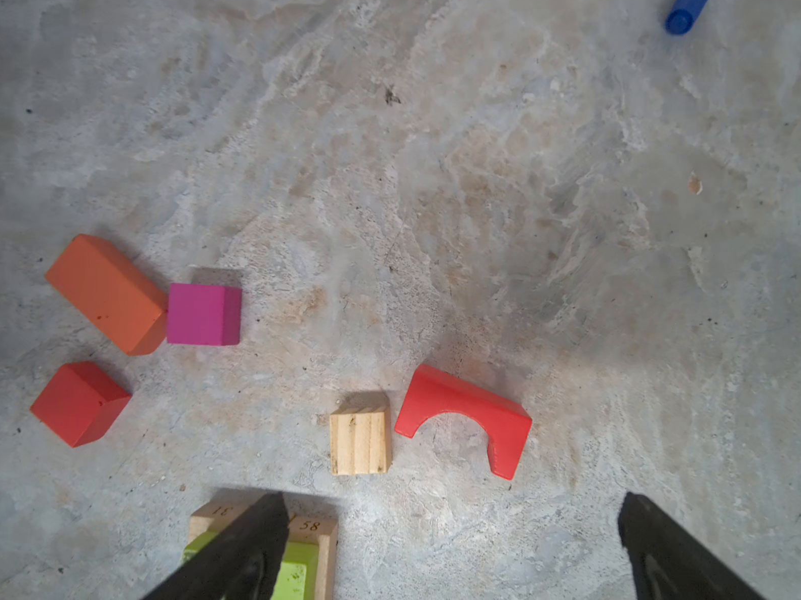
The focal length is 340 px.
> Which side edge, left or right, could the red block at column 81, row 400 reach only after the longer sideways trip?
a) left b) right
b)
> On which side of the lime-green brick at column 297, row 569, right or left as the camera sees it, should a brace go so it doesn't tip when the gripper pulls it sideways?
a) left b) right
b)
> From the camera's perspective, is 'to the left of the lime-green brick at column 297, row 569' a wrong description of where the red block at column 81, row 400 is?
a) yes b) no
b)
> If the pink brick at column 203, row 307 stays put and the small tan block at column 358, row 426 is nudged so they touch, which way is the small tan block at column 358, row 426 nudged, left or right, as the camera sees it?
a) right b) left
b)
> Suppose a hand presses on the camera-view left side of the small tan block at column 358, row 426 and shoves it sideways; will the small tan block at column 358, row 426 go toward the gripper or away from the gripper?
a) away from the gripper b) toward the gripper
b)
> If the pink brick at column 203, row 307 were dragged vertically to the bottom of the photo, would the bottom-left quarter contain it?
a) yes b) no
a)
